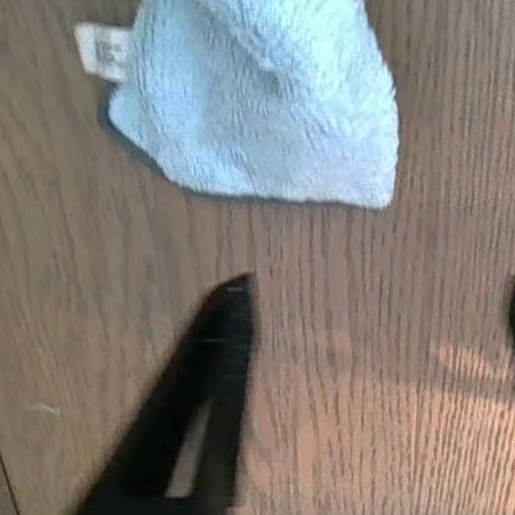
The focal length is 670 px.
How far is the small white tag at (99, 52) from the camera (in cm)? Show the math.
Actual span ≈ 2.0 cm
Edges: (96, 75), (103, 25)
Apparent span = sqrt((103 - 96)^2 + (75 - 25)^2) = 50 px
Depth = focal length * actual span / apparent span = 670 * 2.0 / 50 = 26.8 cm
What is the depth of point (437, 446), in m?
0.369
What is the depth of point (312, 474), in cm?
38.6
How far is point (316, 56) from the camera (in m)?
0.204
